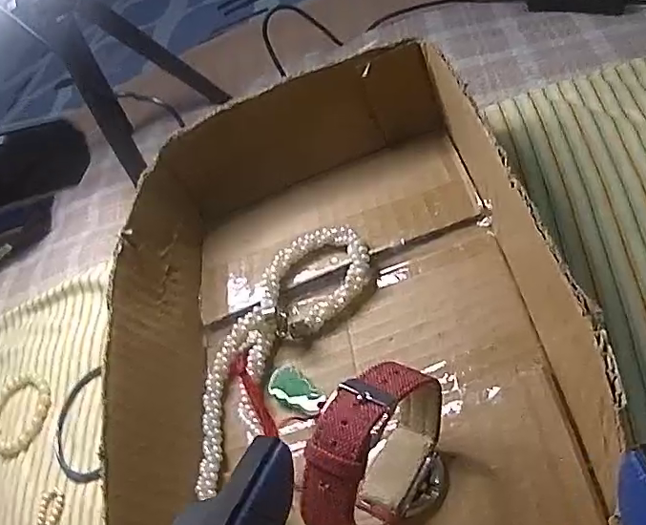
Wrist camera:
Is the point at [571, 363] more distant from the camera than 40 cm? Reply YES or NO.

NO

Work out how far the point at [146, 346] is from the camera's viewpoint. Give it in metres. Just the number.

0.260

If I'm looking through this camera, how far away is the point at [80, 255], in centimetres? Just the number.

40.8

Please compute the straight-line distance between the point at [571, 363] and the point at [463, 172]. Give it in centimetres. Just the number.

13.4

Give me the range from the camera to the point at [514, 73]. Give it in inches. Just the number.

13.1

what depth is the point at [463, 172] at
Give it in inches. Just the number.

11.3

